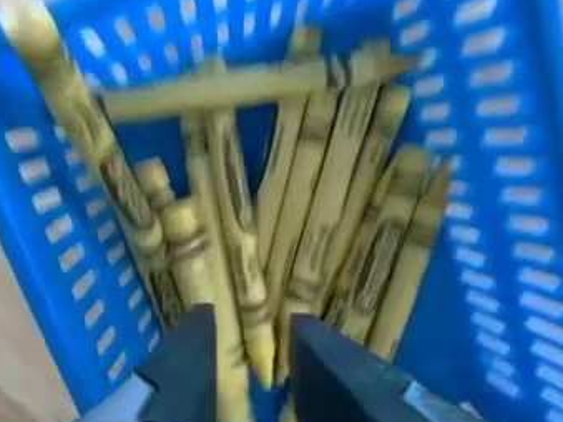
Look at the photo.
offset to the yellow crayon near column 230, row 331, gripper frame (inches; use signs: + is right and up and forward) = [-0.3, -0.3, +0.6]
